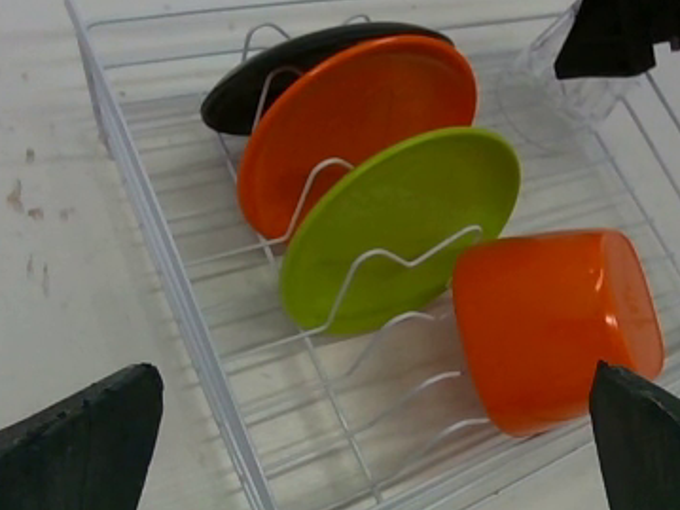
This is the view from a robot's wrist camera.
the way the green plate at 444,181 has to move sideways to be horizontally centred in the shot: left.
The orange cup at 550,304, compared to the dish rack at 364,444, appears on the right side in the image.
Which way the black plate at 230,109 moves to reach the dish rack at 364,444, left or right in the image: right.
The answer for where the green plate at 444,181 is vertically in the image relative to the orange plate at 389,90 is down.
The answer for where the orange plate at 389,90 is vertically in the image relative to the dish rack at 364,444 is up.
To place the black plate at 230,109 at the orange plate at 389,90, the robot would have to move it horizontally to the right in the image.
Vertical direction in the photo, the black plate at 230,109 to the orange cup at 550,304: down.
